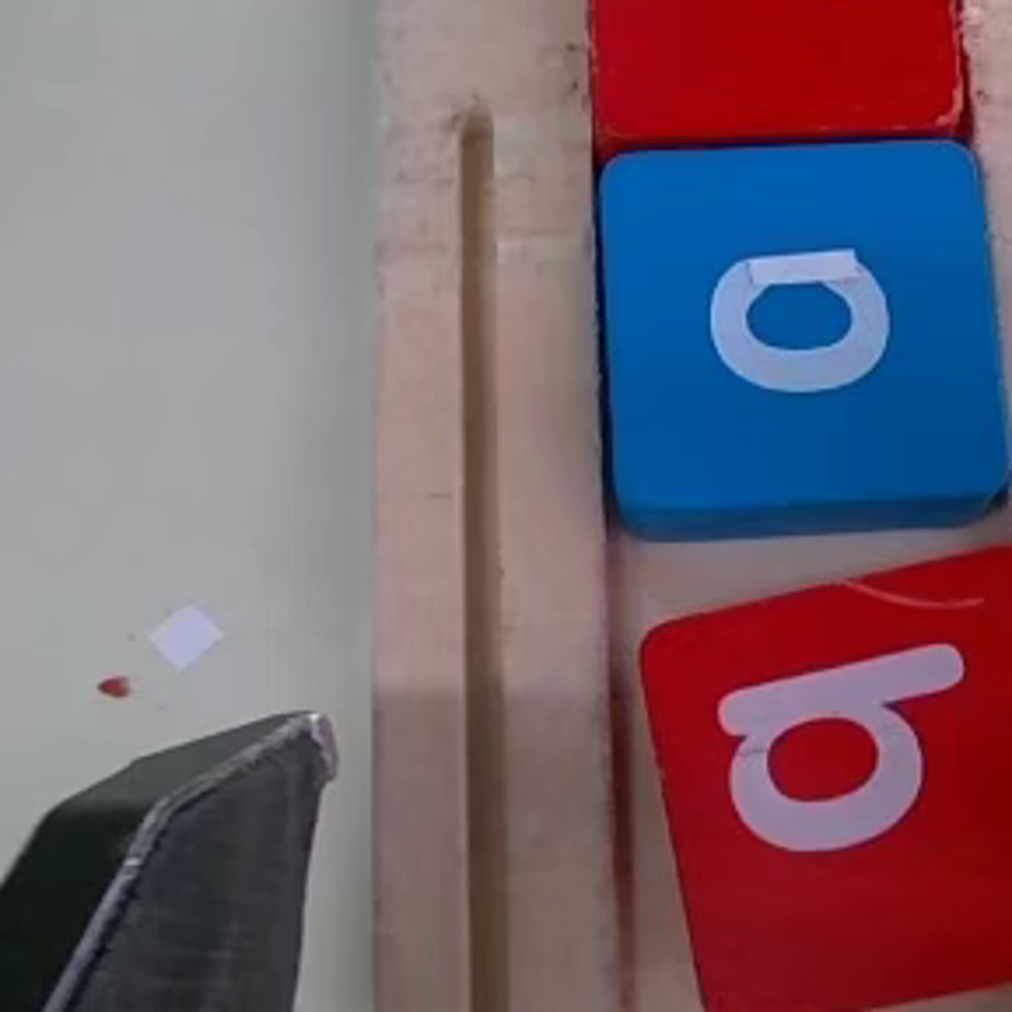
If the photo is rotated 90 degrees clockwise, which ends up farther left: the blue block at column 800, row 323 or the red block at column 887, row 814?

the red block

If this photo were flipped upside down, would the blue block at column 800, row 323 appear above the red block at column 887, row 814?

no

For the blue block at column 800, row 323 to come late in a sideways sweep across the picture, which side should the sweep start on, left or right?

left

